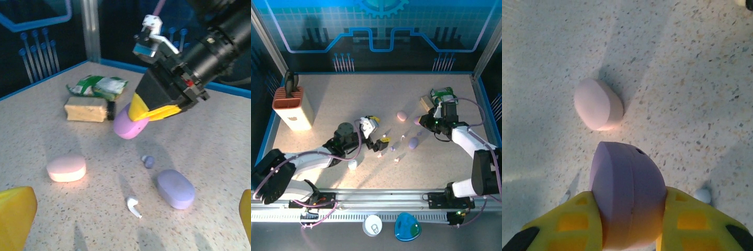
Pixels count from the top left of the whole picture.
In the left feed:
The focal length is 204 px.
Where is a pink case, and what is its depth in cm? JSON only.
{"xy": [67, 167], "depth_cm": 30.7}
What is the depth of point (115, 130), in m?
0.308
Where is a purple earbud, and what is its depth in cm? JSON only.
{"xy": [148, 161], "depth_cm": 33.7}
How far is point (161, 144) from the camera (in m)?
0.392
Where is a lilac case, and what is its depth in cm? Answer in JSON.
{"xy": [176, 189], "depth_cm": 27.9}
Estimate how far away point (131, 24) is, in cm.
68.6
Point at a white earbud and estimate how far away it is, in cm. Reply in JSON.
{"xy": [131, 201], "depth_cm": 27.9}
